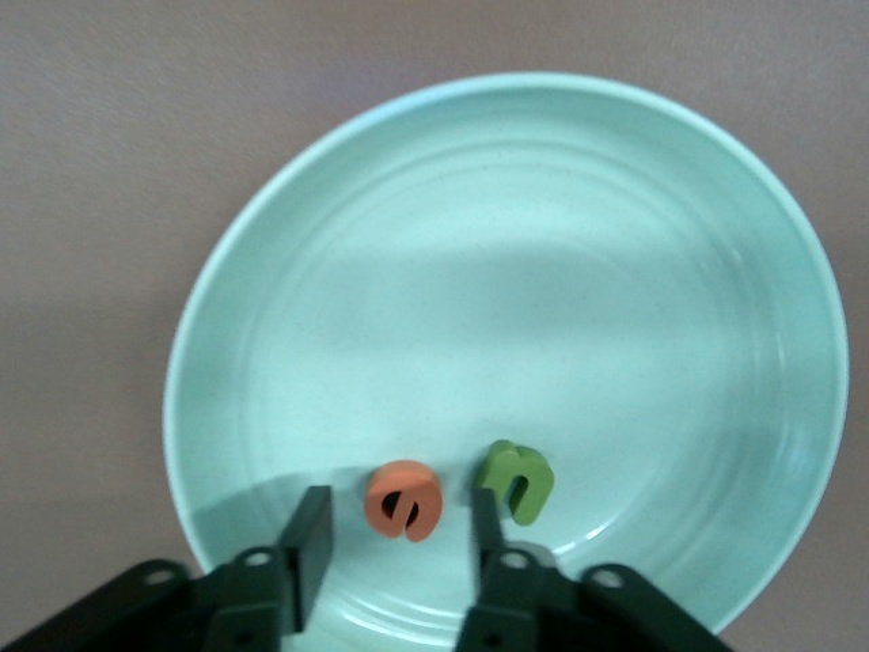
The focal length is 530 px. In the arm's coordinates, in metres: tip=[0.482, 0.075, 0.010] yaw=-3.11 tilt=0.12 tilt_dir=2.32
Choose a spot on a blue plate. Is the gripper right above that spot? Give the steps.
Blue plate: pixel (547, 264)
Spot straight below the gripper: (402, 512)
Error right in the picture ≈ 0.045 m
Error up in the picture ≈ 0.078 m
Picture right, in the arm's axes = (cos(yaw), sin(yaw)) = (cos(-3.11), sin(-3.11)) = (-1.000, -0.032)
Picture up, in the arm's axes = (-sin(yaw), cos(yaw)) = (0.032, -1.000)
Move = error right × picture right + error up × picture up = 0.045 × (-1.000, -0.032) + 0.078 × (0.032, -1.000) = (-0.043, -0.079) m
Goal = tip + move = (0.482, 0.075) + (-0.043, -0.079) = (0.439, -0.004) m
Distance to move = √((-0.043)² + (-0.079)²) = 0.090 m
Lined up (within 0.02 m)? 0.090 ≥ 0.02, so no
